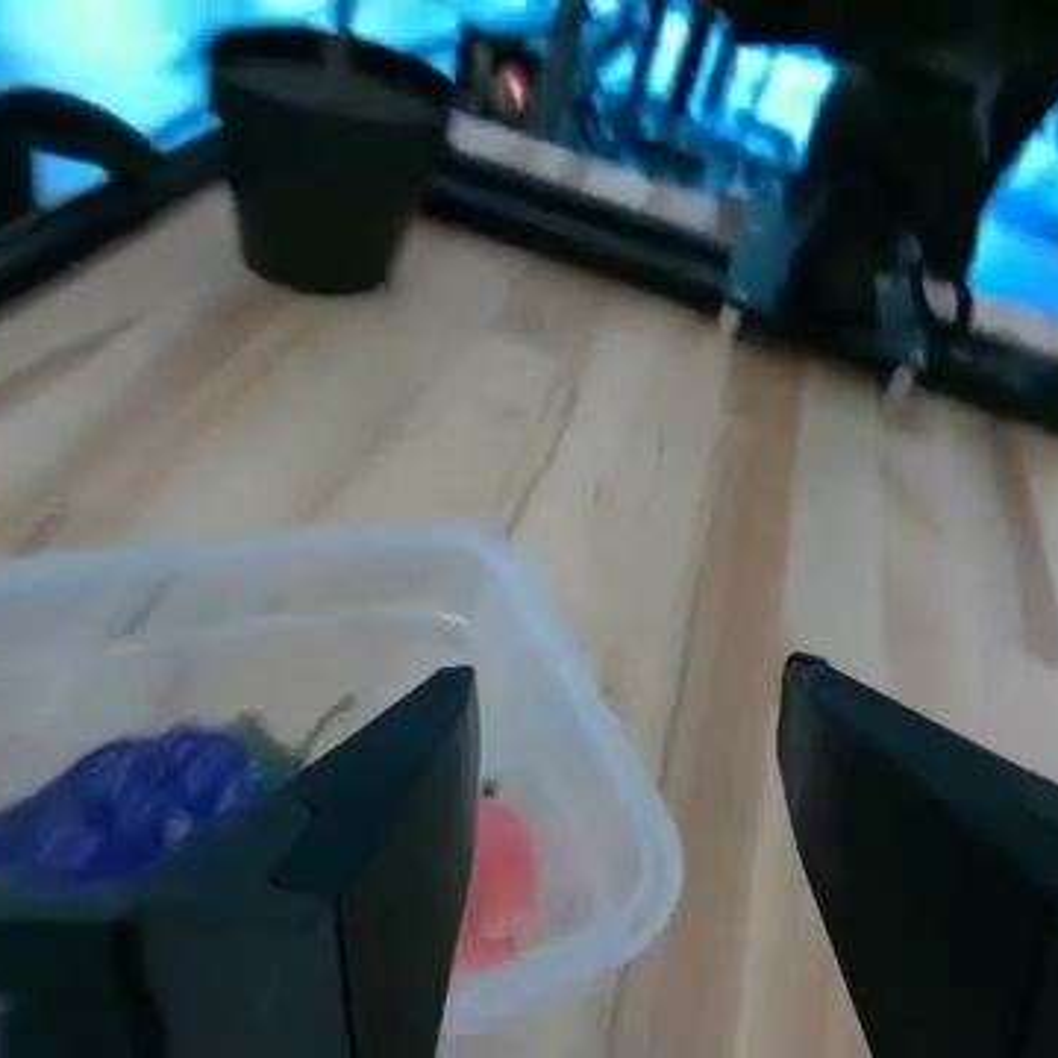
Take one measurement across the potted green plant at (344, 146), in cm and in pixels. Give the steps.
Physical span ~ 10.3 cm
Edge pixels: (231, 170), (444, 126)
Apparent span = sqrt((444 - 231)**2 + (170 - 126)**2) = 217 px
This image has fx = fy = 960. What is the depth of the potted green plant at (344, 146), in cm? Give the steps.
Depth = focal length * physical span / apparent span = 960 * 10.3 / 217 = 45.6 cm
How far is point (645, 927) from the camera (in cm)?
18.3
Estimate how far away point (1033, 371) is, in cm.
58.3
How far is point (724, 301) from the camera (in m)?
0.58
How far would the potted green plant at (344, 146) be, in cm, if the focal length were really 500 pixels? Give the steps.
Depth = focal length * physical span / apparent span = 500 * 10.3 / 217 = 23.7 cm
